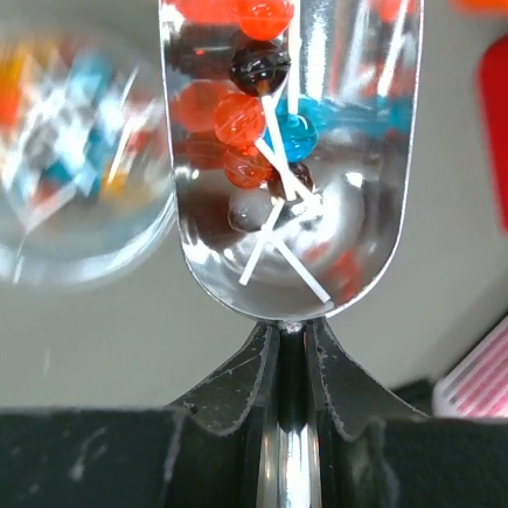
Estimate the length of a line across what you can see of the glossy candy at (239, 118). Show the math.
Real size ≈ 1.2 cm
Opposite edges: (229, 145), (248, 97)
Size in pixels = sqrt((248 - 229)^2 + (145 - 97)^2) = 52 px
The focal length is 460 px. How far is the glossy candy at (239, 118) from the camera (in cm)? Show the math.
Depth = focal length * real size / size in pixels = 460 * 1.2 / 52 = 10.6 cm
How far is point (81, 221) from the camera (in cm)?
25.4
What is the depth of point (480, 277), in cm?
44.8
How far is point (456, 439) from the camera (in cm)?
3.3
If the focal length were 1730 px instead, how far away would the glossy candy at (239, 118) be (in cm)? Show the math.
Depth = focal length * real size / size in pixels = 1730 * 1.2 / 52 = 39.9 cm
